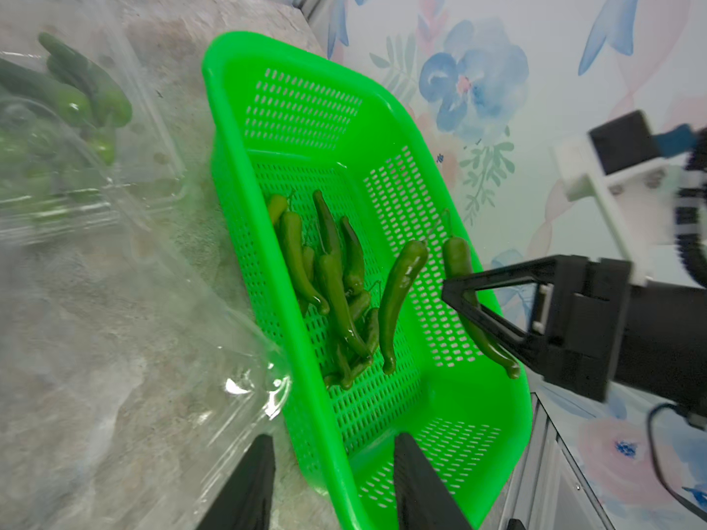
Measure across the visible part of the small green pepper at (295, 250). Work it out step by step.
Real size ≈ 8.4 cm
Edge pixels: (284, 213), (313, 304)
Size in the image = √((313 - 284)² + (304 - 213)²) = 96 px
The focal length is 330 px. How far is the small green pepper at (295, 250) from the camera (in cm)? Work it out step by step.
Distance from the camera = focal length · real size / size in the image = 330 · 8.4 / 96 = 28.9 cm
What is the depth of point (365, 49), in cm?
55.0
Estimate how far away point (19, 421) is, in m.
0.173
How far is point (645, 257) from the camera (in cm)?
17.6
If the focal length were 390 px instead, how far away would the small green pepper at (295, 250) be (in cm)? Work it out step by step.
Distance from the camera = focal length · real size / size in the image = 390 · 8.4 / 96 = 34.1 cm
